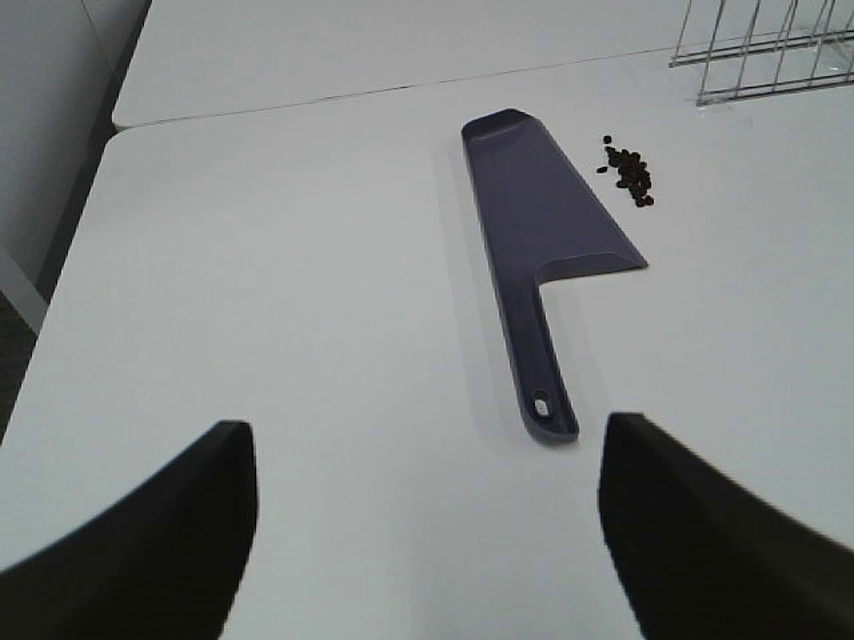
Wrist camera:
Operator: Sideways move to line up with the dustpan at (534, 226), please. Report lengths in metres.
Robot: Something like 0.09 metres to the right.
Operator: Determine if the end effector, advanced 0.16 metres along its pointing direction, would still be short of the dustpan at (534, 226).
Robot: Yes
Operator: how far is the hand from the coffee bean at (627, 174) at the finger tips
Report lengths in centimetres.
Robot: My estimate: 45 centimetres.
